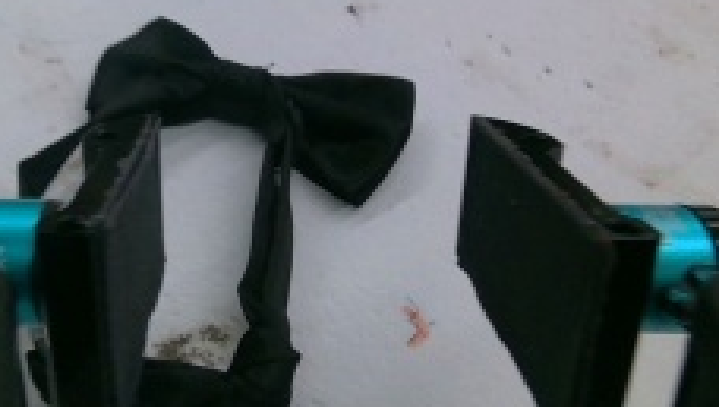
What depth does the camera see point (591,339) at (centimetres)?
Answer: Point (591,339) sits about 7.8 centimetres away.
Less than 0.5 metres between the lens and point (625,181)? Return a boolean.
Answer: True
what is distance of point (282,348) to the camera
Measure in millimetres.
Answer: It's roughly 150 millimetres from the lens.
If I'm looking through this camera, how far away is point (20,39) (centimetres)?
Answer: It's 22.5 centimetres away.
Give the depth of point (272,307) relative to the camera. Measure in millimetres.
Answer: I'd estimate 156 millimetres.
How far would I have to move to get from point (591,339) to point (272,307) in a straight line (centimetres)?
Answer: It comes to 8.9 centimetres.
